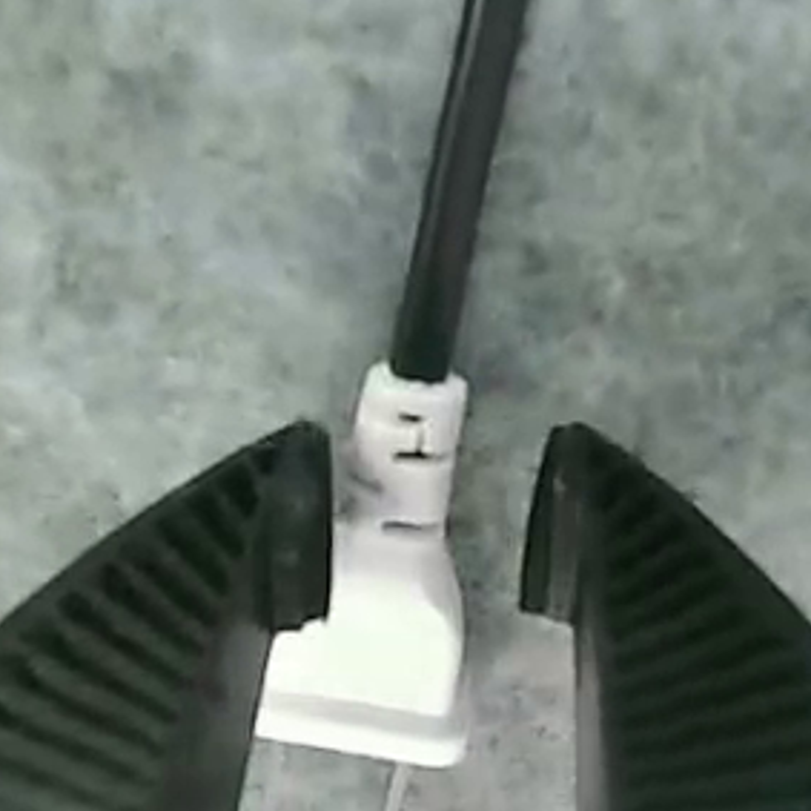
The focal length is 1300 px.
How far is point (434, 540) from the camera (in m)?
0.145
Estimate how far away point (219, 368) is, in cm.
14.2
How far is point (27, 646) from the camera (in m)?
0.097
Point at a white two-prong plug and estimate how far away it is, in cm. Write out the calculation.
Pixel: (368, 683)
Edges: (357, 753), (426, 384)
Size in pixels = sqrt((426 - 357)**2 + (753 - 384)**2) = 375 px
Physical size ~ 4.2 cm
Distance = focal length * physical size / size in pixels = 1300 * 4.2 / 375 = 14.6 cm
